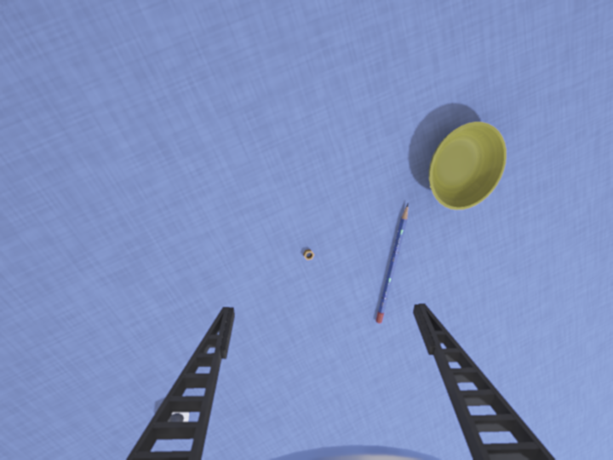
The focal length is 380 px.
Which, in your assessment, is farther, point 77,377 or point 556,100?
point 556,100

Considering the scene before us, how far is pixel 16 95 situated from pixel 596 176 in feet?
1.927

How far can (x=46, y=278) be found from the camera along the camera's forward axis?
0.318 m

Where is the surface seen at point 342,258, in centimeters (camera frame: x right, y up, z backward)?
(3.8, -3.0, -39.7)

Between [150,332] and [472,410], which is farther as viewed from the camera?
[472,410]

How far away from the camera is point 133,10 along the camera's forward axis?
267 mm

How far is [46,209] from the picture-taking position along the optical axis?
0.298m

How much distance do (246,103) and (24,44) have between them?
15.4 centimetres

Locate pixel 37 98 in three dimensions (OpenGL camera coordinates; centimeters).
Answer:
(-19.2, 9.4, -27.0)

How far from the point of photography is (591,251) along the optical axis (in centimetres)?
50.8

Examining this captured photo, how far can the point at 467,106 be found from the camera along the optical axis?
1.220ft

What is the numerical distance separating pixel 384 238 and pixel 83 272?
0.286m

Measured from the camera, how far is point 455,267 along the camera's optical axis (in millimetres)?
448

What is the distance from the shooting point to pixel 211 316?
1.238 feet

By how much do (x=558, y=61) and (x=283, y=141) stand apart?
0.294m

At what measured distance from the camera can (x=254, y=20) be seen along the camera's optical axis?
0.290 metres

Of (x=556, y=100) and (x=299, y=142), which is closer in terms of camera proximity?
(x=299, y=142)
